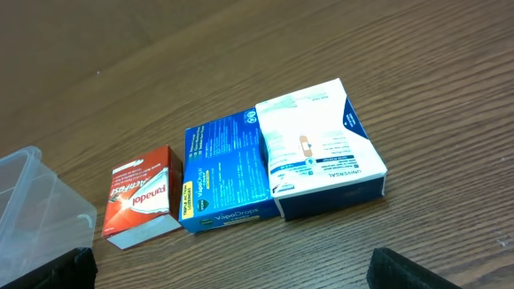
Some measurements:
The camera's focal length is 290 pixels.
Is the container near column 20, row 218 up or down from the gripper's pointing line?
down

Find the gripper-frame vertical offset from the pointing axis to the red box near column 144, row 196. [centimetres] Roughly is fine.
down 7

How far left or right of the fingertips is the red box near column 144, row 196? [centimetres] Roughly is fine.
left 8

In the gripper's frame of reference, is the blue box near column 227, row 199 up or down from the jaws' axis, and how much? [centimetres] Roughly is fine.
down 5

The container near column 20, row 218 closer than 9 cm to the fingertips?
No

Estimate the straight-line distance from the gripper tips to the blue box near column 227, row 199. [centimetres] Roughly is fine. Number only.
13

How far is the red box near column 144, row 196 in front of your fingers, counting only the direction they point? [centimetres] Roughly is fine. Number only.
15

